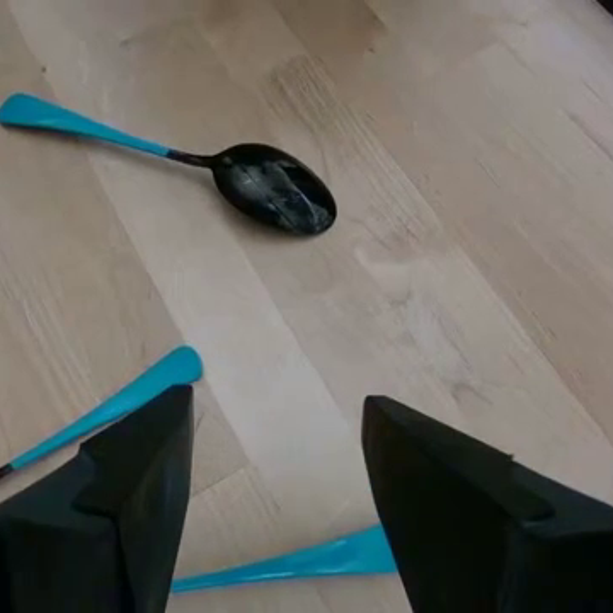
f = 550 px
Which way — right or left — should the gripper move to back off from the blue handle seen at <355, 554>? -> Left.
Does the spoon seen at <268, 184> fall outside a 0.3 in band around the gripper's pointing axis? (Note: this means strictly more than that distance away.)
Return a boolean. -> True
If we want the gripper farther from the slim light-blue handle seen at <177, 360>, do we nudge it right or left? -> Right.
With respect to the spoon seen at <268, 184>, does the blue handle seen at <355, 554> appear down or up in the frame? -> Down.
In the photo, compared with the slim light-blue handle seen at <177, 360>, is the blue handle seen at <355, 554> down or up? -> Down.
